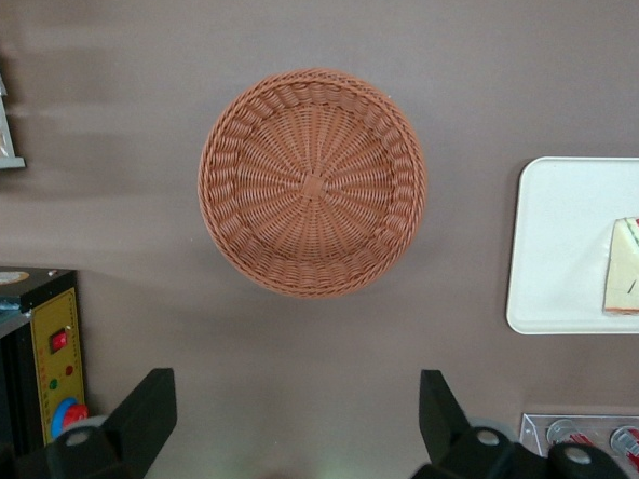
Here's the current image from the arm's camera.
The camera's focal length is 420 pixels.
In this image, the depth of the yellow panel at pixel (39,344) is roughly 53.5 cm.
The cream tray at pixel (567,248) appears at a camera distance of 60.5 cm.
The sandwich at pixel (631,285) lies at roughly 56.7 cm from the camera.
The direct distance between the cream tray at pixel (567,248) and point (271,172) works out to 44.6 cm.
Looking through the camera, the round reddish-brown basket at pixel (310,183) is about 57.8 cm away.
